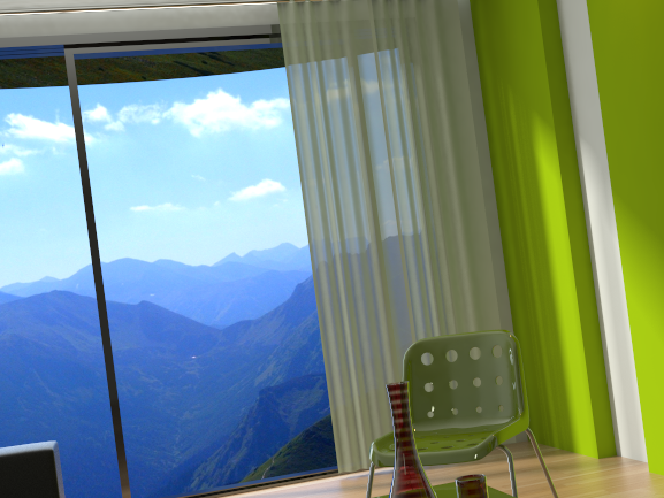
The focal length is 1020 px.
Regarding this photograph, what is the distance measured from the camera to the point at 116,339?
11405 mm

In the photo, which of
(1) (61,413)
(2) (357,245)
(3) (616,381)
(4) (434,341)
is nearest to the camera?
(4) (434,341)

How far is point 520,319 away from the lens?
5.68 metres

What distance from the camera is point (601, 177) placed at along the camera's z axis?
478 centimetres

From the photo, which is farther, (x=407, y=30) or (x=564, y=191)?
(x=407, y=30)

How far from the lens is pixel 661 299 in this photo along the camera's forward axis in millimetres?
4161

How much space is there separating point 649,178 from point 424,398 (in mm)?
1361

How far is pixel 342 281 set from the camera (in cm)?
548

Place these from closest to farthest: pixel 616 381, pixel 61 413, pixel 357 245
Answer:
1. pixel 616 381
2. pixel 357 245
3. pixel 61 413

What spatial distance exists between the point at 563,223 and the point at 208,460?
24.3 ft

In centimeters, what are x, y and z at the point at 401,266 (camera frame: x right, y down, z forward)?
(38, 9, 555)

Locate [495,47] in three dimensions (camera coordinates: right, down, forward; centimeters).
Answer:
(90, -111, 561)

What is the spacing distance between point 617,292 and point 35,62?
840 centimetres

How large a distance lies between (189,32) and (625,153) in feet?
8.09

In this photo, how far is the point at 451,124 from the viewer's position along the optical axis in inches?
223

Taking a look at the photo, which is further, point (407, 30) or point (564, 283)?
point (407, 30)

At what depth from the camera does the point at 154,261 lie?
11561 mm

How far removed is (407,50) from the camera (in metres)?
5.70

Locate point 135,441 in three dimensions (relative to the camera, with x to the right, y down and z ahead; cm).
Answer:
(-215, 211, 1136)

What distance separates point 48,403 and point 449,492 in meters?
8.99

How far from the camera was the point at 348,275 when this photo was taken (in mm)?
5513

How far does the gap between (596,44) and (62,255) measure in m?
8.04

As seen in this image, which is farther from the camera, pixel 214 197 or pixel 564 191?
pixel 214 197
